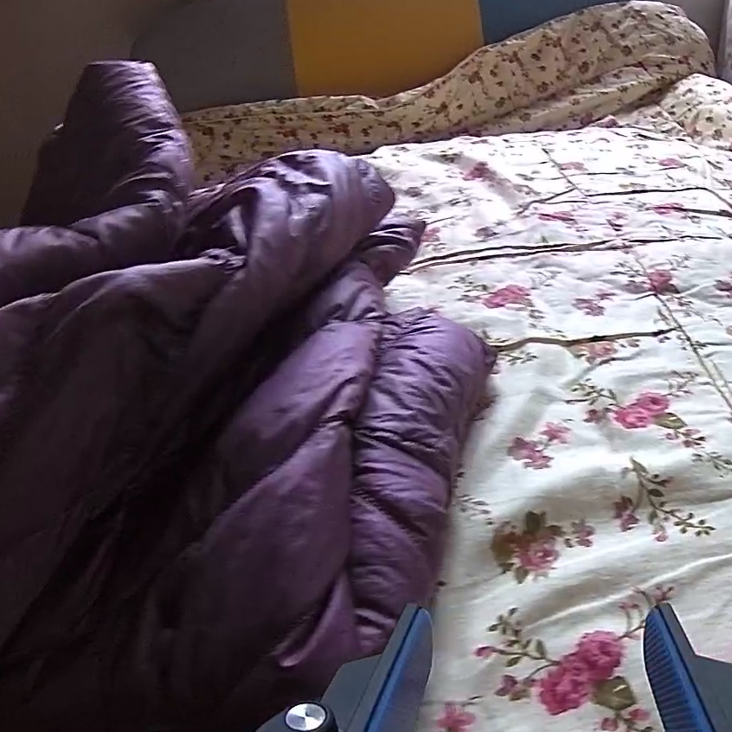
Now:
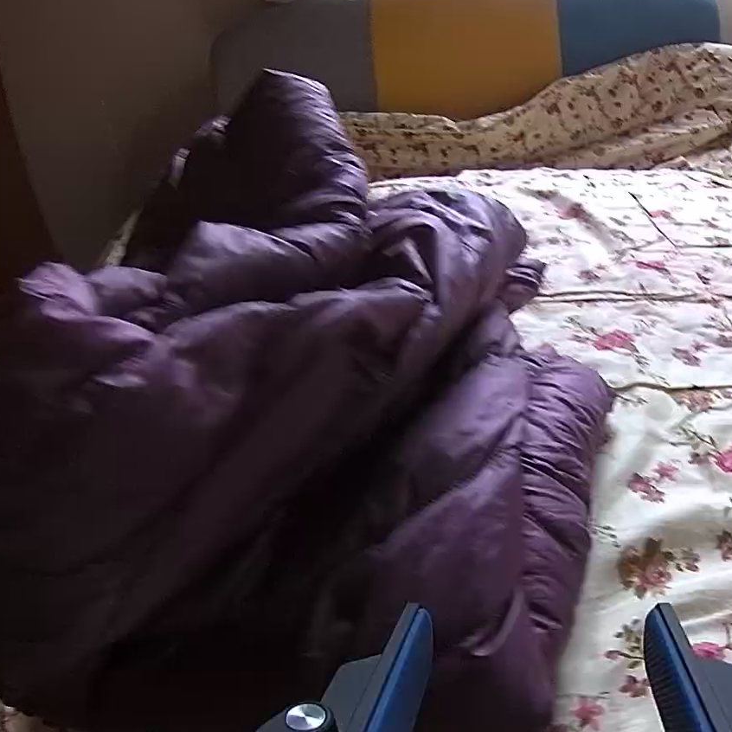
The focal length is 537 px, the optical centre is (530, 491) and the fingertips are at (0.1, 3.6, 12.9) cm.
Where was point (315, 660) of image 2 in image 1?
[146, 673]
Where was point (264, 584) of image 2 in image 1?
[101, 594]
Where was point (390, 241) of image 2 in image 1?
[219, 213]
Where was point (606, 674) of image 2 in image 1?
[476, 675]
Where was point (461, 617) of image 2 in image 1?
[267, 621]
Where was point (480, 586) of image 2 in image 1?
[286, 583]
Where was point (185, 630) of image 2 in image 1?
[43, 647]
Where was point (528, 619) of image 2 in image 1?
[352, 618]
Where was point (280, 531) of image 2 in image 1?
[119, 536]
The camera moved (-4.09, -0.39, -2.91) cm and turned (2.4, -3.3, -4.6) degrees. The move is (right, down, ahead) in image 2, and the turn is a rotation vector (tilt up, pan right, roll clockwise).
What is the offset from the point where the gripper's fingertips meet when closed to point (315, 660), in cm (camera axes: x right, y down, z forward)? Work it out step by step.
Match in image 1: (146, 673)
Lens distortion: too large to triangulate
Estimated depth ≈ 15.5 cm
Right of the camera ≈ -6.9 cm
Down from the camera ≈ 5.4 cm
From the fingertips = (right, down, depth) - fingertips = (-6.9, 5.4, 15.5) - (0.1, 3.6, 12.9) = (-7.0, 1.8, 2.6) cm
Between the fingers? no
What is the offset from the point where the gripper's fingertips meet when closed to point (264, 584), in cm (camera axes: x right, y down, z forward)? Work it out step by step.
Match in image 1: (101, 594)
Lens distortion: too large to triangulate
Estimated depth ≈ 16.4 cm
Right of the camera ≈ -9.0 cm
Down from the camera ≈ 3.2 cm
From the fingertips = (right, down, depth) - fingertips = (-9.0, 3.2, 16.4) - (0.1, 3.6, 12.9) = (-9.1, -0.4, 3.5) cm
Between the fingers? no
